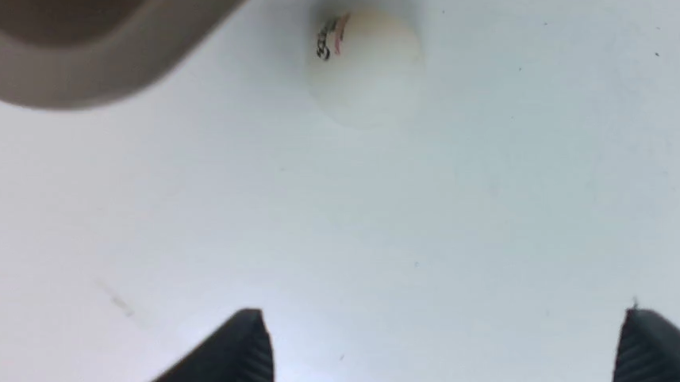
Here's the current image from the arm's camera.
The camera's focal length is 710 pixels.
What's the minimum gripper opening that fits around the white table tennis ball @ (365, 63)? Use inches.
Somewhere near 1.7 inches.

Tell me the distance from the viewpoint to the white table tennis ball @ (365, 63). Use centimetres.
Around 24.9 centimetres.

